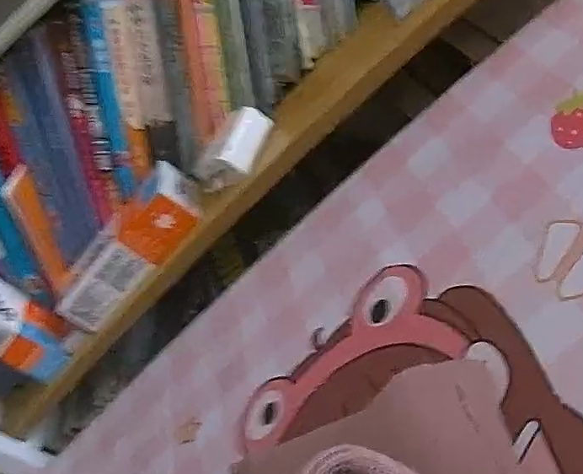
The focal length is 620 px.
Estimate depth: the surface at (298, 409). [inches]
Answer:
12.9 in.
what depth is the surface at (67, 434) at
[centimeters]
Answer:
Its depth is about 59.0 cm.
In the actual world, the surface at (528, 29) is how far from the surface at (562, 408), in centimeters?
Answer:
25.6 cm or so.
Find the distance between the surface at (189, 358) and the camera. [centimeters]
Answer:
That's 44.9 cm.
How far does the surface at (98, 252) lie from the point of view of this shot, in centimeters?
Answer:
It's roughly 48.6 cm from the lens.
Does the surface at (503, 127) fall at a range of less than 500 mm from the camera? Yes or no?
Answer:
Yes
